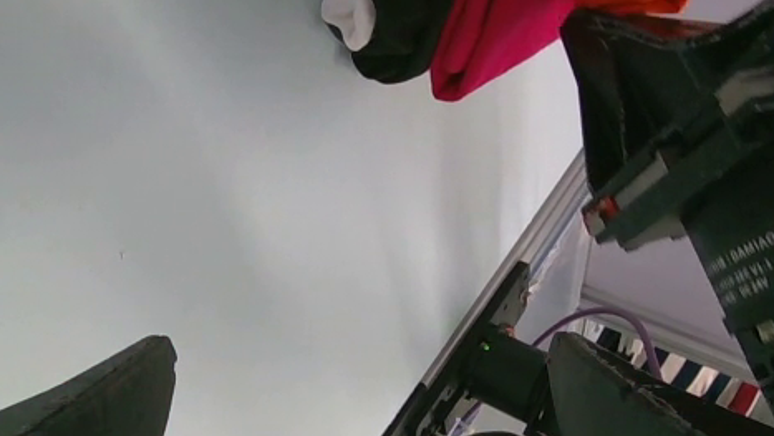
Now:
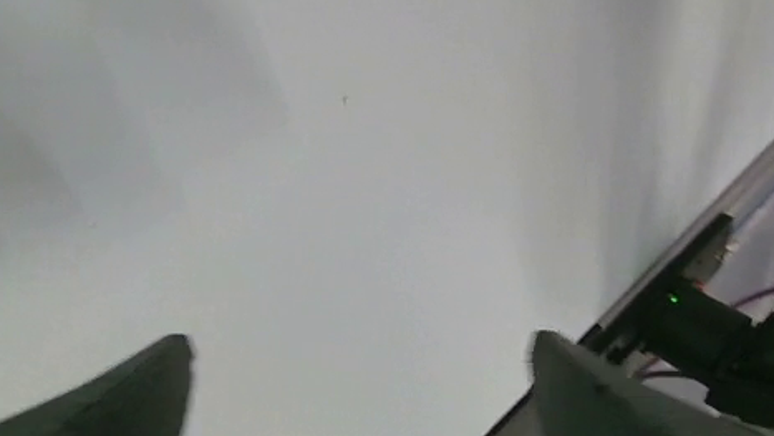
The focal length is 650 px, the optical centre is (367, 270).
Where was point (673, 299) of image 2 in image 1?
[486, 347]
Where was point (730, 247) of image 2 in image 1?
[530, 289]
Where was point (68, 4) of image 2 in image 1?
out of view
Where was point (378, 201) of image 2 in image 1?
[175, 334]
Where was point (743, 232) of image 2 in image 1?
[540, 273]
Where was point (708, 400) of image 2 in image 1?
[527, 435]
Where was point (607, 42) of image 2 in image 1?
[380, 147]
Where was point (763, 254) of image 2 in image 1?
[562, 285]
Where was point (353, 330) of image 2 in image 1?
out of view
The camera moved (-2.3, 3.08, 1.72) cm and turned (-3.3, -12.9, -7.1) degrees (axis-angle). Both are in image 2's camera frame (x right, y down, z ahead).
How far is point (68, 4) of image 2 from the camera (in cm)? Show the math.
In image 1: out of view, so can't triangulate
Depth by eye ~ 15.0 cm
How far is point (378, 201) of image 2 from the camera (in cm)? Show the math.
In image 1: (175, 334)
Lens distortion: small
Corrected for the turn = (175, 334) rotated by (3.3, 12.9, 7.1) degrees = (323, 280)
Shift in y = 280 - 201 = 79 px
Pixels from centre = 280 - 270 = 10 px
Depth = (focal length * move down - pixels from centre * move ahead) / shift = (650 * 3.08 - 10 * 1.72) / 79 = (2002 - 17.2) / 79 = 1984.8 / 79 = 25.1 cm
